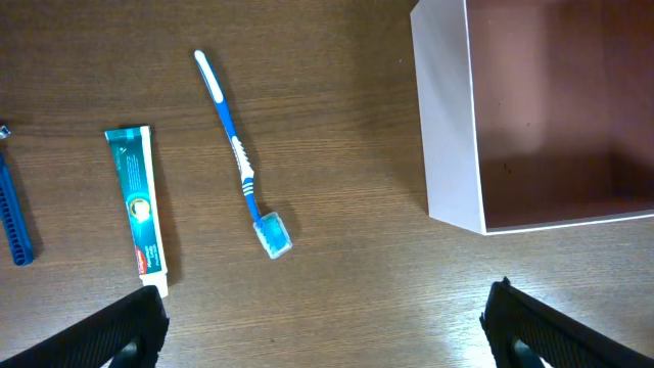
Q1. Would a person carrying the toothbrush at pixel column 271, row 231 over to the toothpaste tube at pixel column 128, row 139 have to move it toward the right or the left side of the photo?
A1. left

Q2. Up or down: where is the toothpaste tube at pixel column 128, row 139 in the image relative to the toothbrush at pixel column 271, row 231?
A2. up

